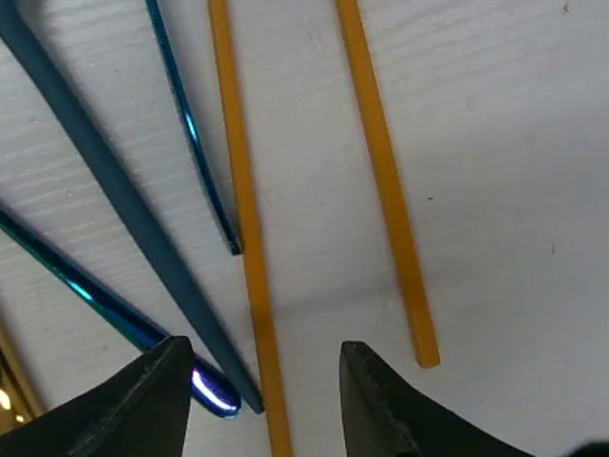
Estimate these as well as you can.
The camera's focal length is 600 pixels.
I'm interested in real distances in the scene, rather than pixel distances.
Q1. How far is point x=298, y=353 located from point x=496, y=364?
A1. About 64 mm.

Q2. How far is point x=576, y=310 located from point x=473, y=216?
A2. About 48 mm.

Q3. How far is point x=29, y=183 located from point x=221, y=227?
A3. About 54 mm.

Q4. What's the depth of point x=298, y=353 in this frame?
A4. About 183 mm.

